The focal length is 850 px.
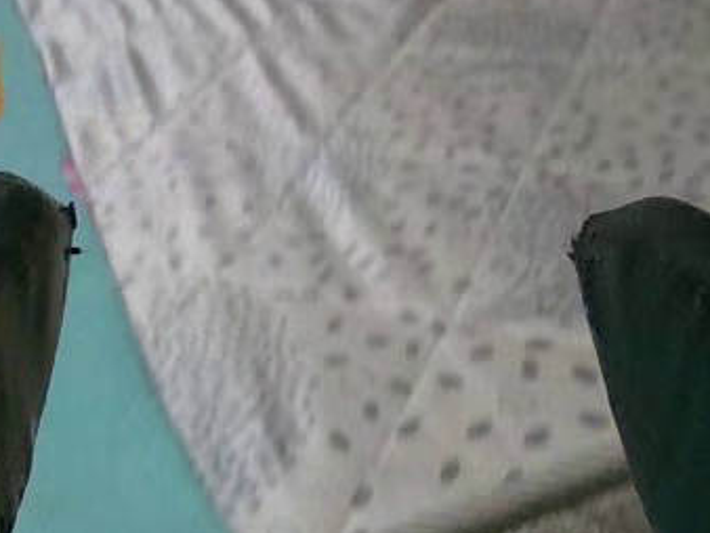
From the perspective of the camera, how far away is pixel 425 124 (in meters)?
0.425

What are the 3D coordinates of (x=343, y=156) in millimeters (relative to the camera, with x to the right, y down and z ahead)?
(-5, -54, 413)

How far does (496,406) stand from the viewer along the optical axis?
0.286 m

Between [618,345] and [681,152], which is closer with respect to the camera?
[618,345]

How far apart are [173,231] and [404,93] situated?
0.151m

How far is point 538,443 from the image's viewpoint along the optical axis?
0.274m

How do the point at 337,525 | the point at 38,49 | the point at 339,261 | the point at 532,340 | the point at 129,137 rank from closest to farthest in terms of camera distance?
1. the point at 337,525
2. the point at 532,340
3. the point at 339,261
4. the point at 129,137
5. the point at 38,49

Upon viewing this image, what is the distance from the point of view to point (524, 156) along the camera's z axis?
39.4 cm

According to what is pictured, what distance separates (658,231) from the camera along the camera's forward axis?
0.304 feet

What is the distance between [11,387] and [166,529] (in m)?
0.189

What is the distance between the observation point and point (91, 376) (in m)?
0.306

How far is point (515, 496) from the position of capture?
26.1cm

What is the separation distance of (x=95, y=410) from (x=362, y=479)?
95 mm

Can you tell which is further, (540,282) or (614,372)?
(540,282)

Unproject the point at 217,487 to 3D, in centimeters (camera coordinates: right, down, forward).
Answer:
(-4.3, 6.9, 27.3)

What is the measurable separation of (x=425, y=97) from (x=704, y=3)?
0.175m

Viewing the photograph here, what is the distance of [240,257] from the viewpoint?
1.185ft

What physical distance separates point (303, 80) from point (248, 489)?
272mm

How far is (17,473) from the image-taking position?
0.085 metres

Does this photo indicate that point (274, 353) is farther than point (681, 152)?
No

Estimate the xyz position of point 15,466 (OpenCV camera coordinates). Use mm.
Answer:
(-34, 20, 85)

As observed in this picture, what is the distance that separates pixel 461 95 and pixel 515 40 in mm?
67

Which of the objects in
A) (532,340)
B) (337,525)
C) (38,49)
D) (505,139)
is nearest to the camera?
(337,525)
